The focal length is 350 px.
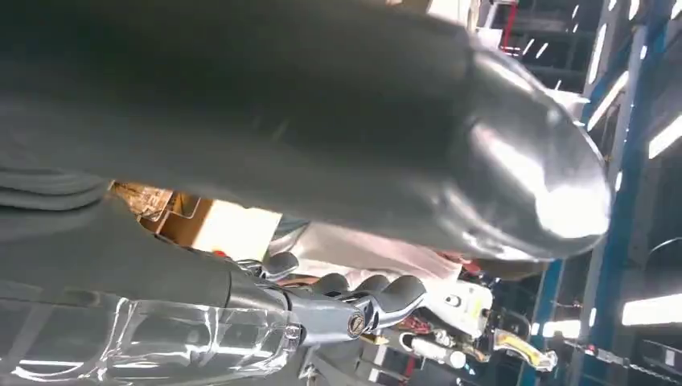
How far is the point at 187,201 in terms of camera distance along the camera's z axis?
1.046ft

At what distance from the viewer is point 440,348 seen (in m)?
1.644

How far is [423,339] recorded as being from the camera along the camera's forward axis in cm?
166.1

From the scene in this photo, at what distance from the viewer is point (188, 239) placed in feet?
1.081

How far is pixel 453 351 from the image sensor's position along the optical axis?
1.636 metres
